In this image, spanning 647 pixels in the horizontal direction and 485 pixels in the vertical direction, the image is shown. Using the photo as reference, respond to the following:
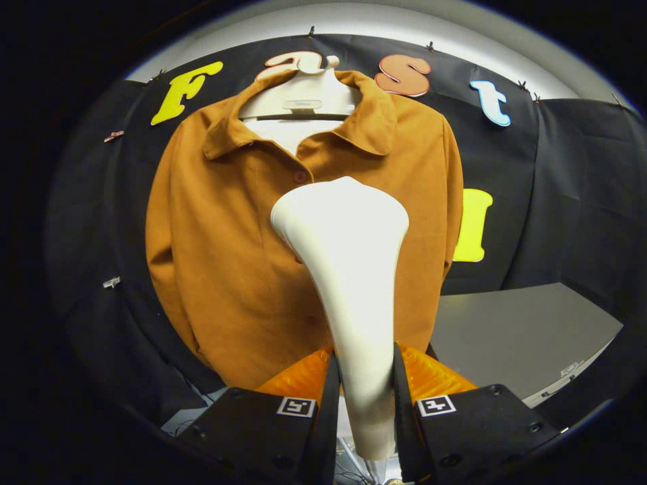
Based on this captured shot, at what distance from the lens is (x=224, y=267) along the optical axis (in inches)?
9.90

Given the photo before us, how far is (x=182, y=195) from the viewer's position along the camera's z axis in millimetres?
226

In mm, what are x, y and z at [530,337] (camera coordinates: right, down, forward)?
(337, 186, 210)

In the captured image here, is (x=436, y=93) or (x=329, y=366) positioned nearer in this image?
(x=329, y=366)

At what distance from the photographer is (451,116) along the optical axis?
0.567 metres

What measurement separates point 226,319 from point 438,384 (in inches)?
10.64

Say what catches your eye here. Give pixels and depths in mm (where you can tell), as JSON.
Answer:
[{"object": "hanger", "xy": [302, 94]}, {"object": "brown shirt", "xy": [221, 256], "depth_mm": 248}, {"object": "white garment steamer", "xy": [346, 270], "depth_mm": 116}]

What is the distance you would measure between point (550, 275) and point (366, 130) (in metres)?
1.060

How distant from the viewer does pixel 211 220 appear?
23.9 centimetres

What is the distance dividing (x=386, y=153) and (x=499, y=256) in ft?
2.889

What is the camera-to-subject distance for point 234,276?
10.04 inches

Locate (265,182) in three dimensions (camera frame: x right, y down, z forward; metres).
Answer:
(-0.067, -0.076, 0.232)

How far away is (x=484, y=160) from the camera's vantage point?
0.611 m

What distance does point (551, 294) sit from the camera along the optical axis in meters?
0.310

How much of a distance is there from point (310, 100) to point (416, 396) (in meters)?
0.319

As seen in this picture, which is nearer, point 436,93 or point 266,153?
point 266,153

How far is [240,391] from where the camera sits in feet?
0.222

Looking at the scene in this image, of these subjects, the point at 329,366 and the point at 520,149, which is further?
the point at 520,149
